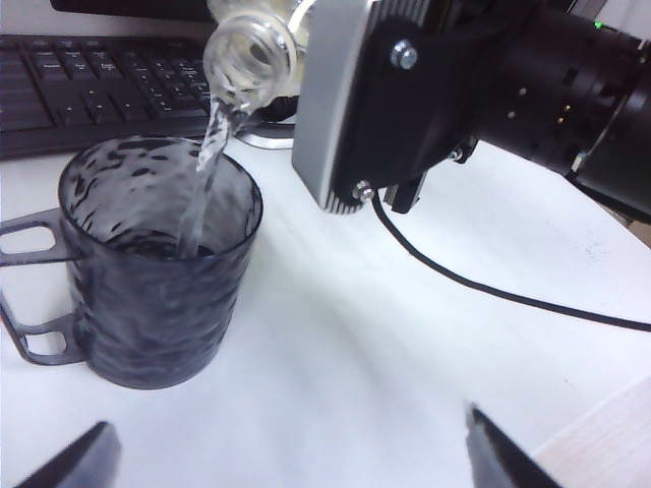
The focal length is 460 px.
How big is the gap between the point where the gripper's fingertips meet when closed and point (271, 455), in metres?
0.140

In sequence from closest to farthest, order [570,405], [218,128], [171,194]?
[218,128] < [171,194] < [570,405]

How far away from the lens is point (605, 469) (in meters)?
0.274

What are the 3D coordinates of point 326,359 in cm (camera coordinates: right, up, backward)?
(-0.5, -6.5, -26.5)

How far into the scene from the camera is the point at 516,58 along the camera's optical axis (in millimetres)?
158

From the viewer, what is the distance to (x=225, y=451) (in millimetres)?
214

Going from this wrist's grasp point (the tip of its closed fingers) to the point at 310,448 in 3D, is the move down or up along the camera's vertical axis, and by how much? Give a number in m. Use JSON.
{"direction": "down", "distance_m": 0.062}

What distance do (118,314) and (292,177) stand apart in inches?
8.78

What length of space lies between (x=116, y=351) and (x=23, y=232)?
0.120 metres

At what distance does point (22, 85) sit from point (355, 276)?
258 mm

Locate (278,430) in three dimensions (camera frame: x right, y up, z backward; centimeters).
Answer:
(-2.8, -9.1, -22.8)

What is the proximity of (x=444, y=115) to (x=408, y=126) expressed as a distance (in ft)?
0.053

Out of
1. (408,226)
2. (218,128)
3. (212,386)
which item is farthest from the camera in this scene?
(408,226)

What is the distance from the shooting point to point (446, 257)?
36.3 centimetres

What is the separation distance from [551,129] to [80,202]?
0.549 feet

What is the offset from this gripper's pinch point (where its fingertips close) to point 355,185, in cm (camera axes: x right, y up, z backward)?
(1.6, 5.7, -5.2)

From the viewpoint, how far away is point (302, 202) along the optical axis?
35.4cm

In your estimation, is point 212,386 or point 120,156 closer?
point 120,156

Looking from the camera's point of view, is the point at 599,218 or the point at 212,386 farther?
the point at 599,218

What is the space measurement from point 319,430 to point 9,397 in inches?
5.57

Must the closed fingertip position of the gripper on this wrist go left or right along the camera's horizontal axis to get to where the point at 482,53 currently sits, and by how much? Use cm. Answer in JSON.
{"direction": "right", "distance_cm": 5.6}

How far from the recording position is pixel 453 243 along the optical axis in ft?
1.243

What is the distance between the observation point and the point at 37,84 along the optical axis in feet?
1.036

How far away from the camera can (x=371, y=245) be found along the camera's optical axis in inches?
13.57

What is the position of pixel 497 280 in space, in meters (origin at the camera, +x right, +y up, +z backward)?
(0.129, -0.027, -0.364)

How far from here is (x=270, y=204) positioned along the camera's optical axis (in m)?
0.340

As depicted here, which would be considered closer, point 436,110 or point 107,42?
point 436,110
